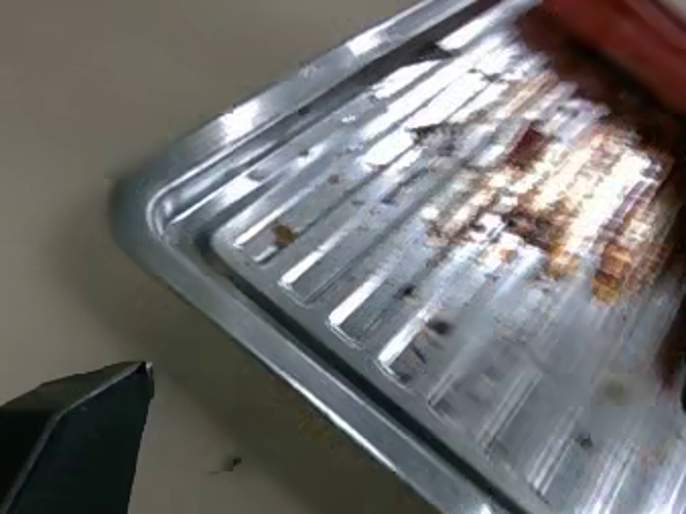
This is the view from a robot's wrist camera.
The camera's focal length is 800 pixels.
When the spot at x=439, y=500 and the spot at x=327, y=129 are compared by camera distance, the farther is the spot at x=327, y=129.
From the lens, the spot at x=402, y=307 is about 18.9 centimetres away.
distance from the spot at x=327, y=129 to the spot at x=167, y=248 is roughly 6.4 centimetres
